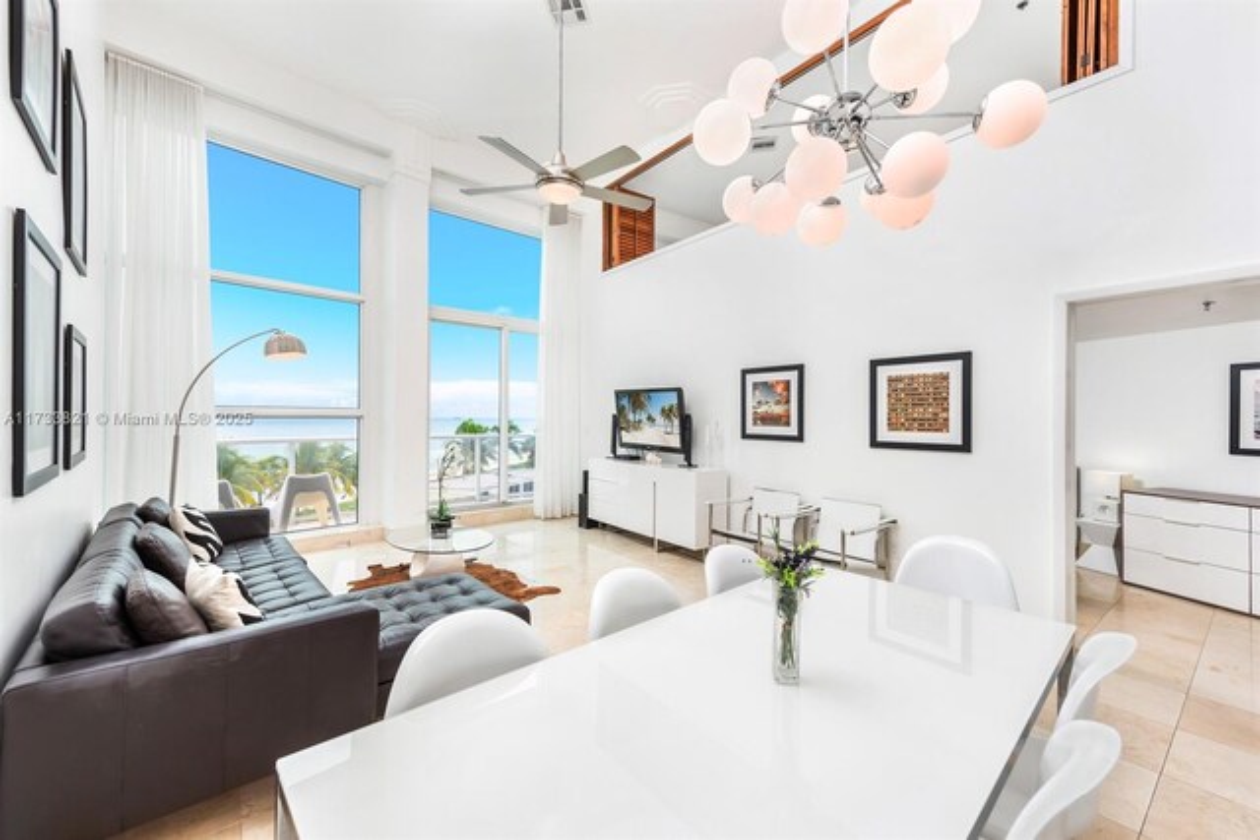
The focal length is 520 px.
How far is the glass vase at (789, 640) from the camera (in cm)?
123.4
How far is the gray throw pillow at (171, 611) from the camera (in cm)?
158.6
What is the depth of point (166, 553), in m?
2.021
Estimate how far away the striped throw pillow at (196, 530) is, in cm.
277.0
